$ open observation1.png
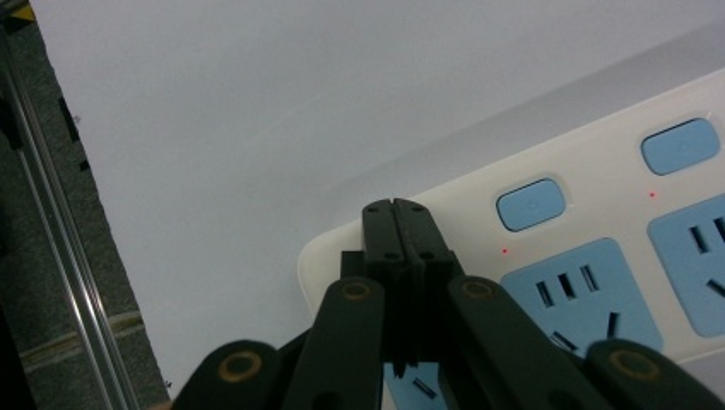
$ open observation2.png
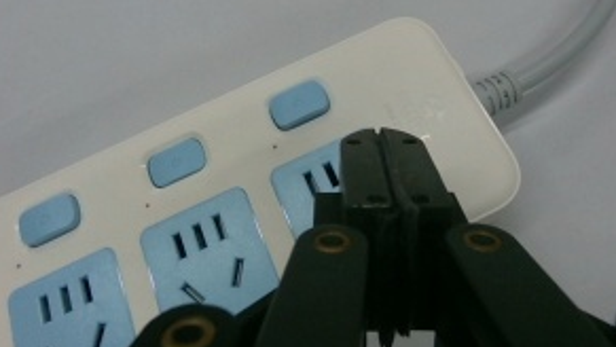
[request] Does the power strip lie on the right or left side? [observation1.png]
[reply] Right.
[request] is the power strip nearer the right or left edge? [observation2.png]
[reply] Left.
